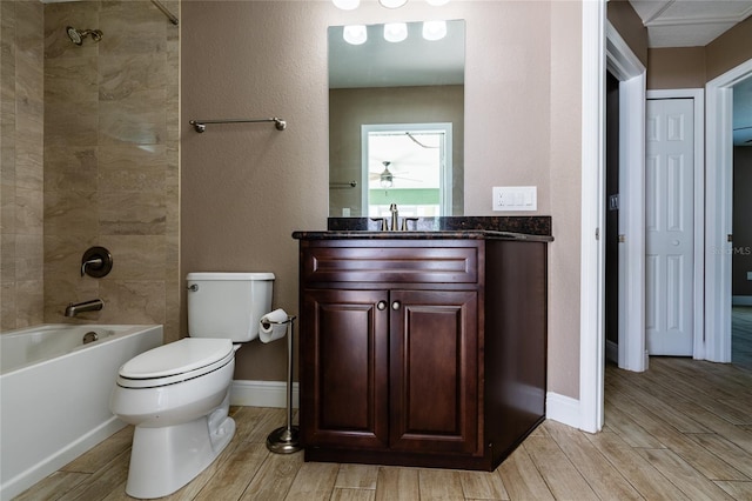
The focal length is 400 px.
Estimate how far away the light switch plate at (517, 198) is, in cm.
191.7
